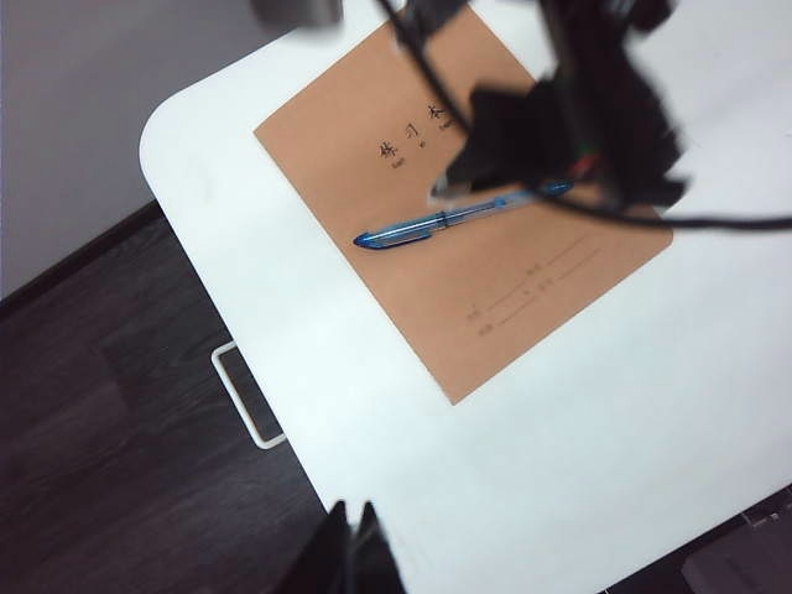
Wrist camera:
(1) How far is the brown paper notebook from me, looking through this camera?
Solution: around 413 mm
